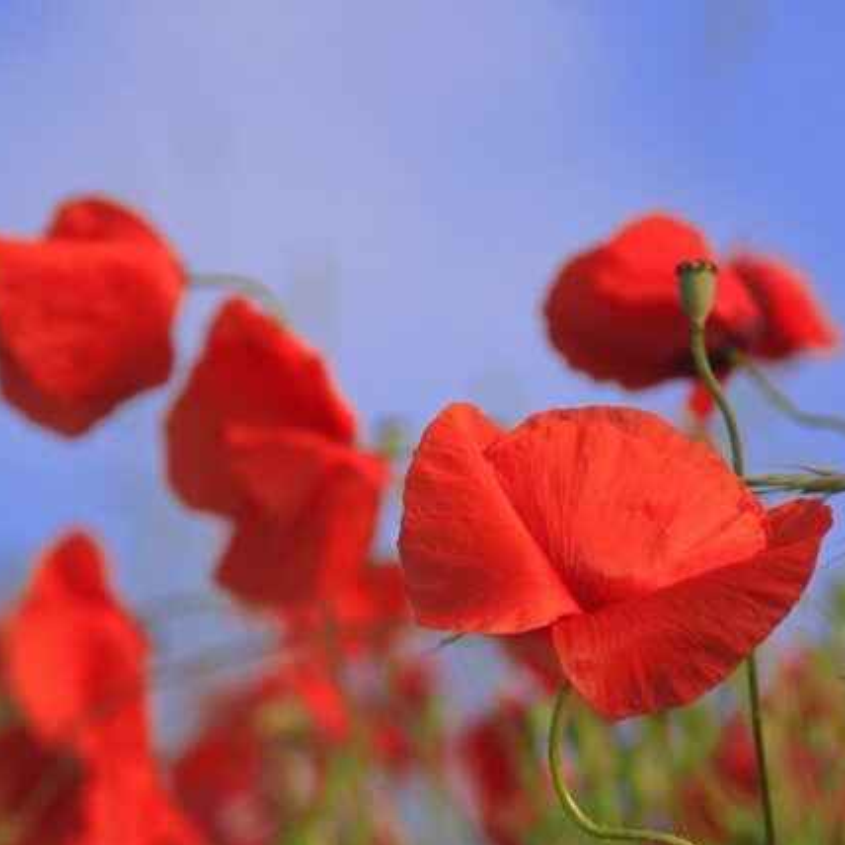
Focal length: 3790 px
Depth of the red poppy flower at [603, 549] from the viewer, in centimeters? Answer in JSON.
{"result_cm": 60.5}
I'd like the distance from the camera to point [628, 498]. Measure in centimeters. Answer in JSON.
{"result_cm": 60.5}
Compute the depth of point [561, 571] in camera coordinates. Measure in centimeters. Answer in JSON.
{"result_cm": 60.9}
